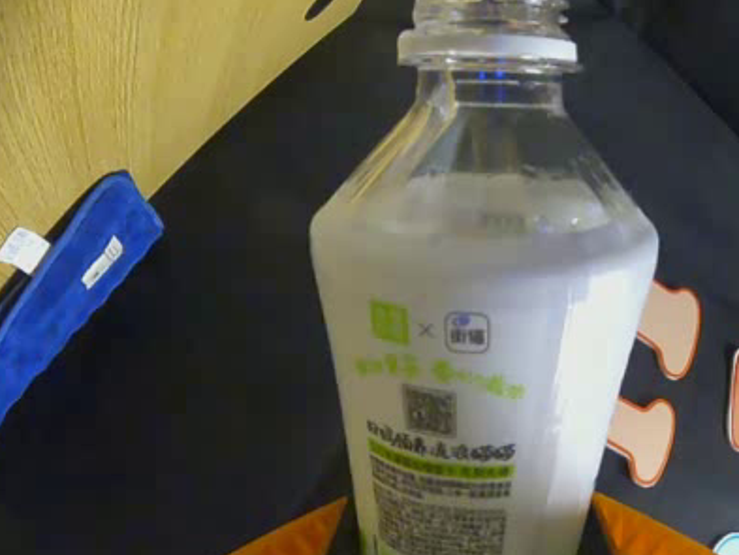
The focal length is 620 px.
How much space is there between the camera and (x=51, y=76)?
0.819 feet

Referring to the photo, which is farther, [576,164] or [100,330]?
[100,330]

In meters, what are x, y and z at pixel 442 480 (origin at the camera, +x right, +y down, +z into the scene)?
(0.011, 0.038, 0.093)

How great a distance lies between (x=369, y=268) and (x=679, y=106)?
0.873 metres

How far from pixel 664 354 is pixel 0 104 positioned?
724 millimetres

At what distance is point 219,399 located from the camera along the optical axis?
51.5 centimetres

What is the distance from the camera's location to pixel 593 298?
3.08 inches

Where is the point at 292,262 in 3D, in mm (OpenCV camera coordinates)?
(-76, -16, 583)

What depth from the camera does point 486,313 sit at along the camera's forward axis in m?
0.078

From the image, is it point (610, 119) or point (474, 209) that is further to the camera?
point (610, 119)

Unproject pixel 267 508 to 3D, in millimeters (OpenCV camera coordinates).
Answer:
(-95, 230, 488)

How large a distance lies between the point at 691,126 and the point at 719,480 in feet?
1.923

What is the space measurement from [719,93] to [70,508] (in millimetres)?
1051

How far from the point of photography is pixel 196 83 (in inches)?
17.21

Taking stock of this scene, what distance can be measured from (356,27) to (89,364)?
0.509 meters

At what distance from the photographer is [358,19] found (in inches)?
25.76

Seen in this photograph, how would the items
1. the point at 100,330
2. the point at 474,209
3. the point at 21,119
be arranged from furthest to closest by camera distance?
1. the point at 100,330
2. the point at 21,119
3. the point at 474,209

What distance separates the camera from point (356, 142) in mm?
633

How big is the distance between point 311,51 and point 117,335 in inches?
16.08

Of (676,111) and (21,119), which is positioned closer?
(21,119)

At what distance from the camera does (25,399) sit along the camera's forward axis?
1.515 feet

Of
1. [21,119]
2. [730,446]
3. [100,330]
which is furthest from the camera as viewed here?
[730,446]

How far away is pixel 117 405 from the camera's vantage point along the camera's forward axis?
0.485 metres
